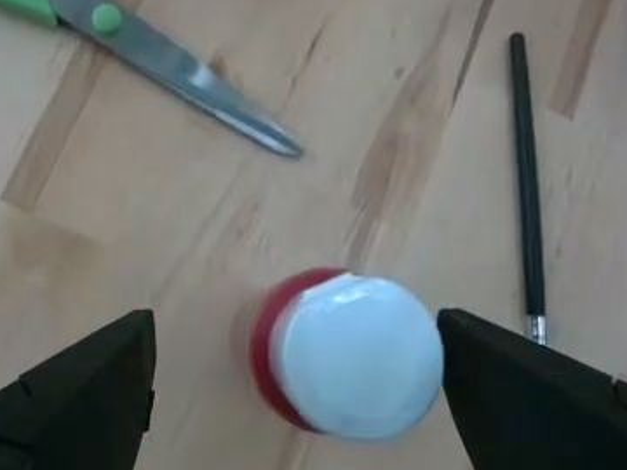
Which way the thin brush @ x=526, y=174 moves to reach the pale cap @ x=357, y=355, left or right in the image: left.
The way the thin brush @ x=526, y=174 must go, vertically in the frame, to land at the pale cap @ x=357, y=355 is down.
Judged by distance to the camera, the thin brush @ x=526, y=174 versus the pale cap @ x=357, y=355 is farther.
